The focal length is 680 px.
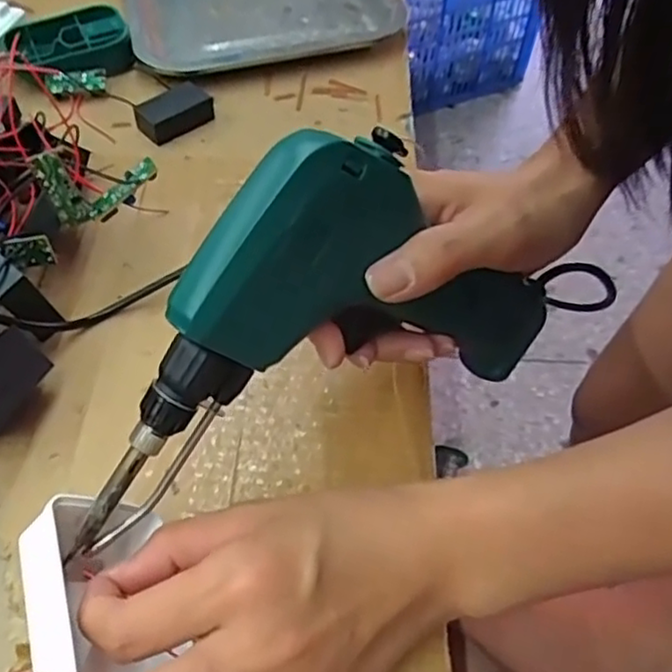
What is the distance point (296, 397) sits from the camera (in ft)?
1.085

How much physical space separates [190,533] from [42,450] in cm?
10.5

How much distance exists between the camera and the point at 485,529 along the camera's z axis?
0.781ft

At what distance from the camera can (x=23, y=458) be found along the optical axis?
0.996 feet

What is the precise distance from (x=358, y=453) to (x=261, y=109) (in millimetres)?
288

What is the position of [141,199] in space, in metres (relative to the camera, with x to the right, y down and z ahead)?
(-0.122, -0.085, 0.413)

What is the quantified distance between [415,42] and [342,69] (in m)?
1.429

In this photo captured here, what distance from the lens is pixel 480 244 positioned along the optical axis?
0.253 meters

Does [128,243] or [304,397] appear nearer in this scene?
[304,397]

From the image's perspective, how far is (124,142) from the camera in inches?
18.16

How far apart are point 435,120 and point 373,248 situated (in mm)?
1722

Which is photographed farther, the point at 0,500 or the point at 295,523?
the point at 0,500

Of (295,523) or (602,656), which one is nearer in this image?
(295,523)

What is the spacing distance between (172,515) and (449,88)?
1.818 metres

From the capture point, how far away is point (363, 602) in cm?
22.1

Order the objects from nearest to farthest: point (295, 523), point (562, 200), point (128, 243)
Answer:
1. point (295, 523)
2. point (562, 200)
3. point (128, 243)

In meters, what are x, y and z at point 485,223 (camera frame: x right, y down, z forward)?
(0.053, -0.041, 0.259)

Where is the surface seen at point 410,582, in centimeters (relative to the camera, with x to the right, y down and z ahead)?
(2.4, 8.2, 22.9)

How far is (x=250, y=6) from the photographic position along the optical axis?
57.5cm

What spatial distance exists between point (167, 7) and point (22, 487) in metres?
0.442

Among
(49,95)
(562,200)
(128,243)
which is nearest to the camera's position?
(562,200)

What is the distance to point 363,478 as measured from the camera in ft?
1.014

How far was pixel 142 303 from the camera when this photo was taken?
0.357 meters
